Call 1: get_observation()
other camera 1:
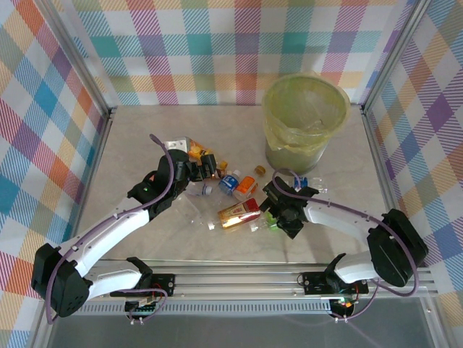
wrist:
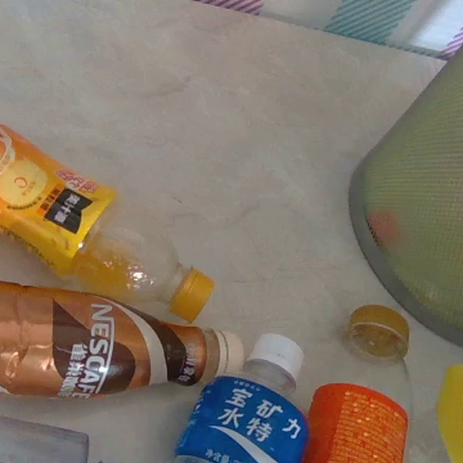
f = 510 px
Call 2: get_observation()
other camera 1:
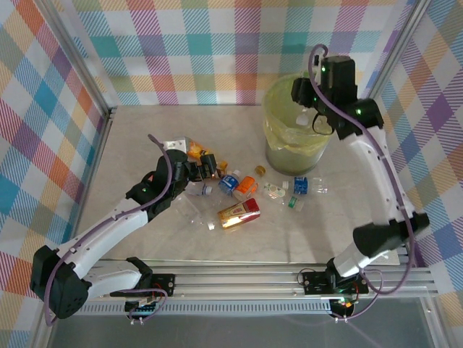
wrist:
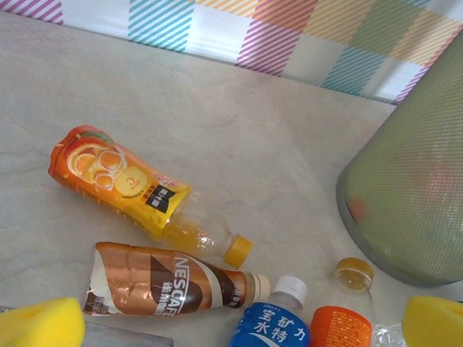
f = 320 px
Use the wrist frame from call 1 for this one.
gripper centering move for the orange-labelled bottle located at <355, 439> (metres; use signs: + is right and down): [0.09, 0.16]
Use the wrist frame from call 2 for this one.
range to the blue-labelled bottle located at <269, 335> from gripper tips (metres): 0.18
